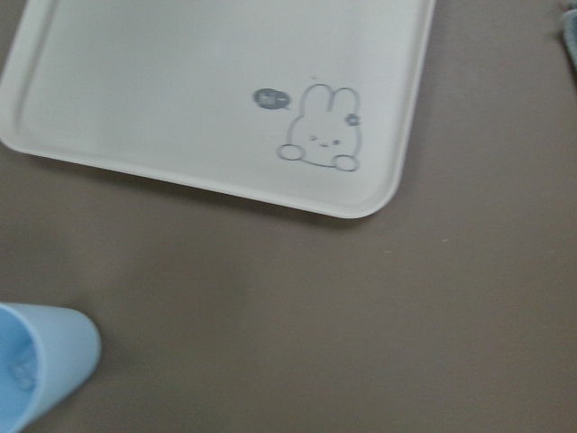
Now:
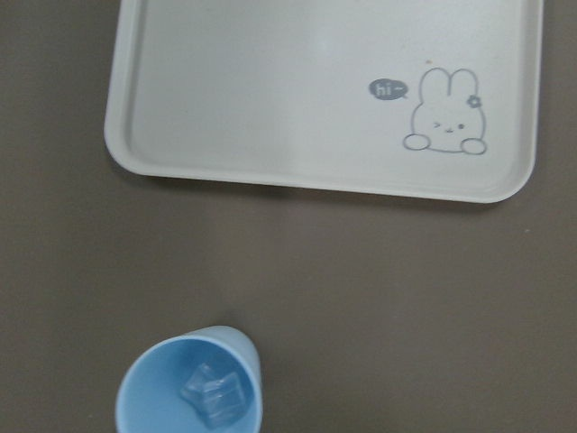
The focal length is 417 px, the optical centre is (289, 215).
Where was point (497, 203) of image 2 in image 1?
[358, 220]
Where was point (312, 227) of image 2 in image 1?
[177, 223]
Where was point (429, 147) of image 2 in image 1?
[302, 159]
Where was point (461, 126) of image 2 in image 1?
[336, 142]
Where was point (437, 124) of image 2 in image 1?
[314, 138]
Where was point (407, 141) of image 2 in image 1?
[281, 150]
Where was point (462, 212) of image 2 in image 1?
[326, 226]
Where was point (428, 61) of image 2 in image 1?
[314, 77]
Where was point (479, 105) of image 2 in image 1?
[356, 124]
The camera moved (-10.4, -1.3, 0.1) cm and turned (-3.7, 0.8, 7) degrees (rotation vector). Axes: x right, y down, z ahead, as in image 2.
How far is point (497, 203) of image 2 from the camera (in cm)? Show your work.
Match in image 1: (358, 220)
Lens distortion: small
Without the rotation = (358, 220) rotated by (3.7, -0.8, -7) degrees = (351, 185)
Parallax in x = 351 − 497 = -146 px
Pixels from centre = 351 − 289 = 62 px
Depth = (focal length × move right − pixels from centre × move ahead) ÷ parallax = (417 × (-10.4) − 62 × 0.1) ÷ (-146) = (-4336.8 − 6.2) ÷ (-146) = -4343 ÷ (-146) = 29.7 cm
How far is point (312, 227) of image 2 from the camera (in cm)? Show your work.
Match in image 1: (177, 223)
Lens distortion: small
Without the rotation = (177, 223) rotated by (3.7, -0.8, -7) degrees = (171, 210)
Parallax in x = 171 − 312 = -141 px
Pixels from centre = 171 − 289 = -118 px
Depth = (focal length × move right − pixels from centre × move ahead) ÷ parallax = (417 × (-10.4) − (-118) × 0.1) ÷ (-141) = (-4336.8 − (-11.8)) ÷ (-141) = -4325 ÷ (-141) = 30.7 cm
